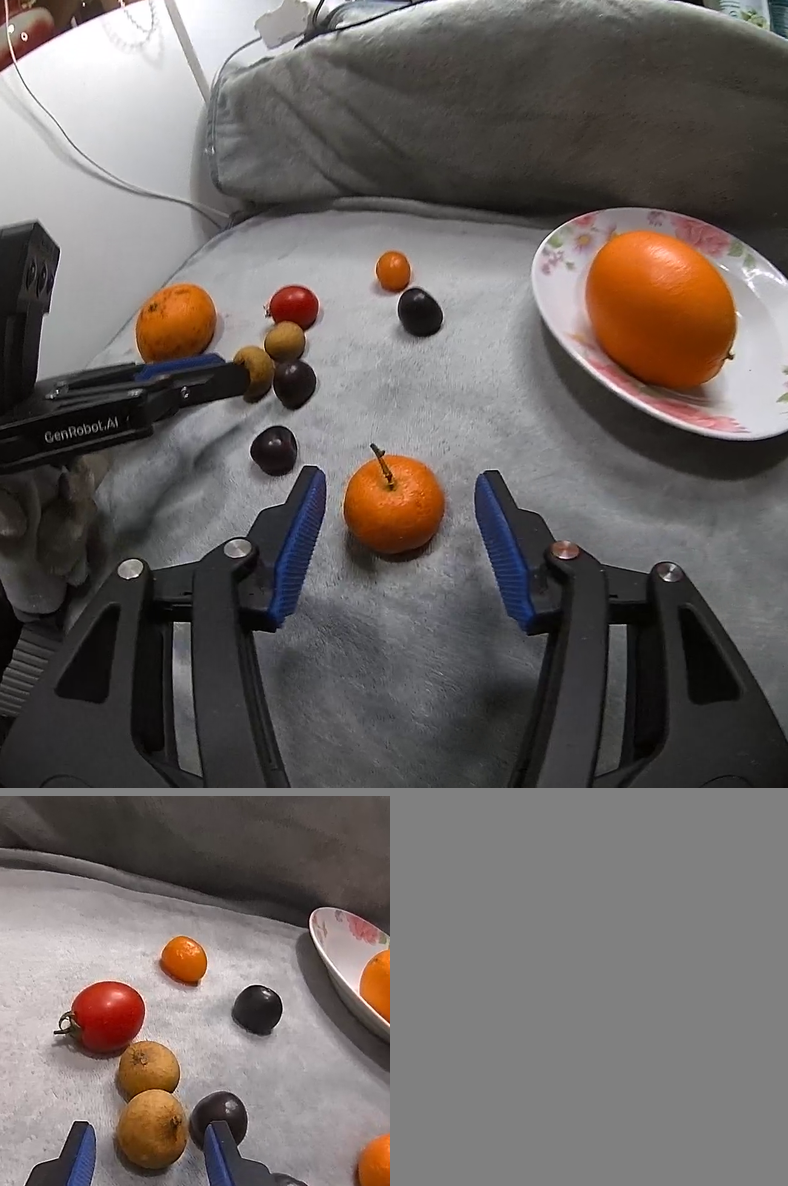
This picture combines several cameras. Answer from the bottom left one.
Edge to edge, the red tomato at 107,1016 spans 3.2 centimeters.
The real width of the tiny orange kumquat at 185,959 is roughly 2.9 centimeters.
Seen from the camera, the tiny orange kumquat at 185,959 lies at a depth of 20.9 centimeters.
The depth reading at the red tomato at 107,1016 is 15.5 centimeters.
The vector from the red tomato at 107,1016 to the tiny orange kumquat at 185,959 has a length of 7.5 centimeters.
